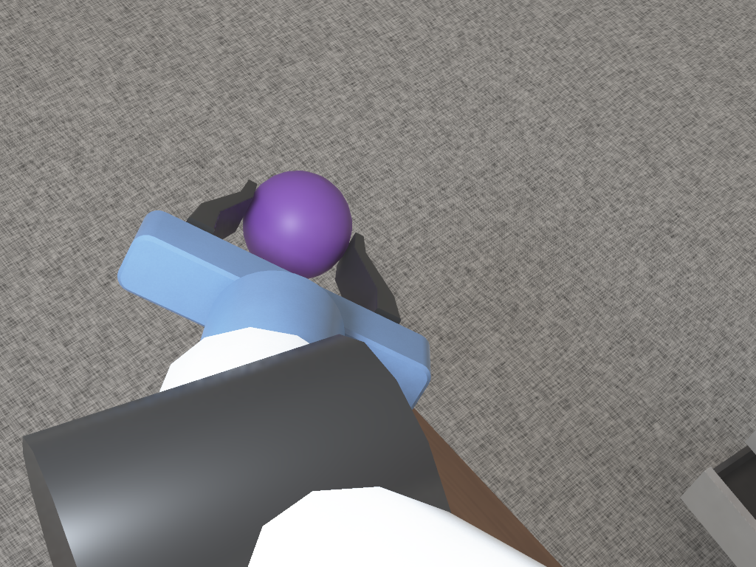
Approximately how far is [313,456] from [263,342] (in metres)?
0.083

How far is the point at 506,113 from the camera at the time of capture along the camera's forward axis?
2.095 m

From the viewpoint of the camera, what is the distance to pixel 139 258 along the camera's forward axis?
0.526 meters

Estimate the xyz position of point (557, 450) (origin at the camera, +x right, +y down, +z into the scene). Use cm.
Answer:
(25.3, 23.6, 175.8)

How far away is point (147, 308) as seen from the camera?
1.775 meters

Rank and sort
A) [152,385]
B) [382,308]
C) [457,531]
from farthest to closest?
[152,385] → [382,308] → [457,531]

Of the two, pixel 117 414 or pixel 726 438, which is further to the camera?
pixel 726 438

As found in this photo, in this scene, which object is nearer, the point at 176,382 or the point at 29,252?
the point at 176,382

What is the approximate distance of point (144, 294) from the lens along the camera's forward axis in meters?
0.534

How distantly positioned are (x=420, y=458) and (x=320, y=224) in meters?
0.256

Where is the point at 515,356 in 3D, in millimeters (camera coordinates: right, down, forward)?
(203, 108, 1832)

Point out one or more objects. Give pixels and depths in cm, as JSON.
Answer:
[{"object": "ball", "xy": [298, 223], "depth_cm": 61.8}]

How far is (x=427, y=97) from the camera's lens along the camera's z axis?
208.4 cm

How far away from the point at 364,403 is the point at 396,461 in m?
0.021

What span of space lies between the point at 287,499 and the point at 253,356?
82 mm

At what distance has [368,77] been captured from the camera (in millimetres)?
2088

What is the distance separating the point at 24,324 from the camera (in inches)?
68.04

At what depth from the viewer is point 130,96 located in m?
1.981
